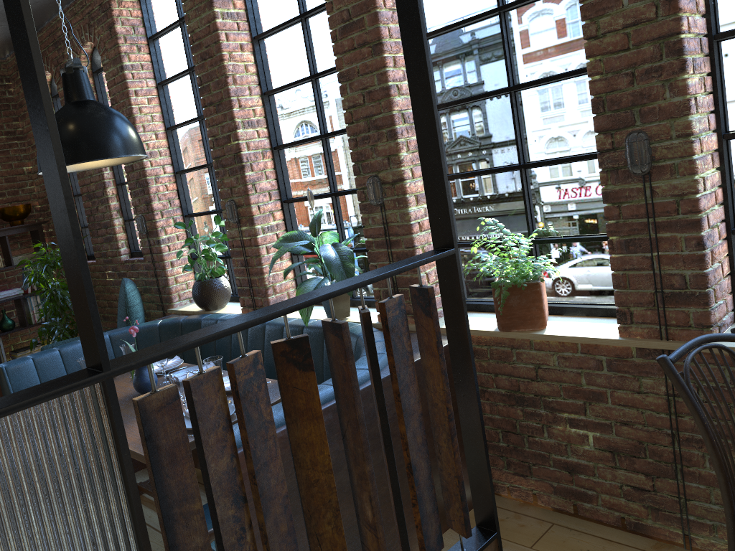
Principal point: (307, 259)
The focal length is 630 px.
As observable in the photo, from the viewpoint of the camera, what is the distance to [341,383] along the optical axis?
1047 millimetres

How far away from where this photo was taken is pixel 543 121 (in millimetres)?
2722

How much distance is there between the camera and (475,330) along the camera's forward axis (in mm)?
2823

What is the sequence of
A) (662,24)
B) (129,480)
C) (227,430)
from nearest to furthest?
(129,480) < (227,430) < (662,24)

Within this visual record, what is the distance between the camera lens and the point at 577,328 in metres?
2.58

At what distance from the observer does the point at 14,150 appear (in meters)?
6.36

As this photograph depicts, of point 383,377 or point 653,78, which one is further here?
point 383,377

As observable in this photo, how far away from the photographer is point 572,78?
2594mm

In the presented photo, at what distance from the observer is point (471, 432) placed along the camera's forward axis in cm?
129

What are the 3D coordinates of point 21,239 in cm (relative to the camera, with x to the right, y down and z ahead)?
(-288, -20, 638)

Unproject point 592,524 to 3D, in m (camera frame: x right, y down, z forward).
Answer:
(1.19, 1.10, 2.62)

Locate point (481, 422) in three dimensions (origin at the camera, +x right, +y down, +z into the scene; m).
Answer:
(0.35, 0.33, 1.27)

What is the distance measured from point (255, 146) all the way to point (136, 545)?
10.9 ft

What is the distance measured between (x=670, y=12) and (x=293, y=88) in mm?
2176

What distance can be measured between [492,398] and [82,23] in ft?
13.7

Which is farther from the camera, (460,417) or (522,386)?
(522,386)

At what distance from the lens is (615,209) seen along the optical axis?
230cm

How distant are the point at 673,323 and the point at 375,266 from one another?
4.54ft

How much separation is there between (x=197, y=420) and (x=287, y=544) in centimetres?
26

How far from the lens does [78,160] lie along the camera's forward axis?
2.86m

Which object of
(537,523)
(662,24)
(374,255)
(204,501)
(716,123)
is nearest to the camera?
(662,24)

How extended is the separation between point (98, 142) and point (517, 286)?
1.96 m

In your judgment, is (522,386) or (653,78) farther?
(522,386)
